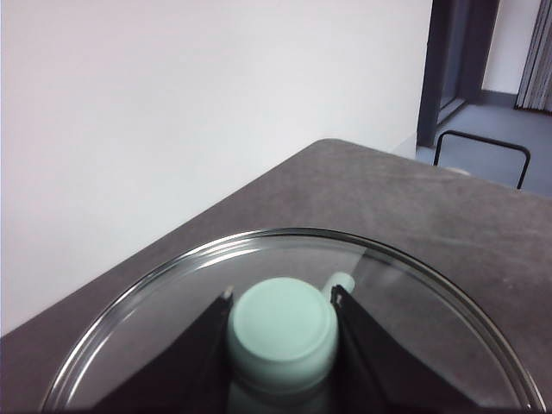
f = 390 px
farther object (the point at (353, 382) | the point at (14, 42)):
point at (14, 42)
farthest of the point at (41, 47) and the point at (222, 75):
point at (222, 75)
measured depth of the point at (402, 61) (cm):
122.4
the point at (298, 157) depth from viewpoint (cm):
93.9
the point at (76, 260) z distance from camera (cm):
61.2
